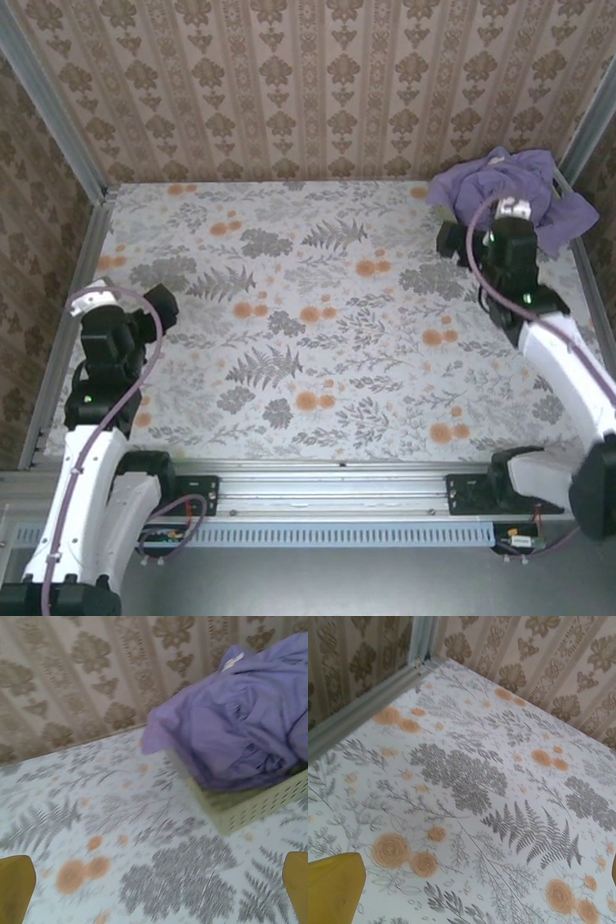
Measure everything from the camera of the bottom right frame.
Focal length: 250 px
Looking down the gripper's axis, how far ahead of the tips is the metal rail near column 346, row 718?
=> 30.8 cm in the pointing direction.
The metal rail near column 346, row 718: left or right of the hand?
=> For the metal rail near column 346, row 718, it's left.
